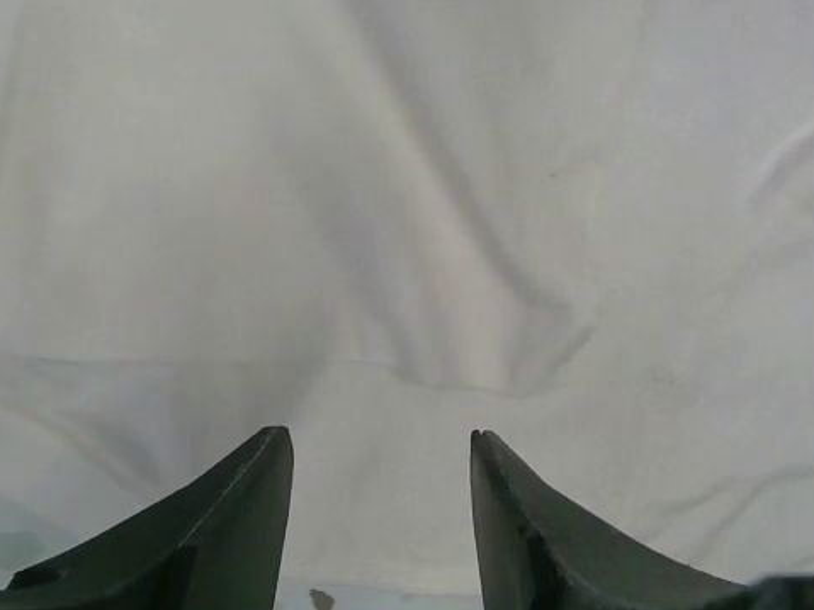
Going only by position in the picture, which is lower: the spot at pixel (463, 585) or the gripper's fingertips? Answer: the spot at pixel (463, 585)
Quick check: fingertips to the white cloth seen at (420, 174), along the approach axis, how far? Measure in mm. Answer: 102
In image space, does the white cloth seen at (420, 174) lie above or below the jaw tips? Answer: above
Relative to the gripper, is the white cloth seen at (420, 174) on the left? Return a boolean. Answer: false
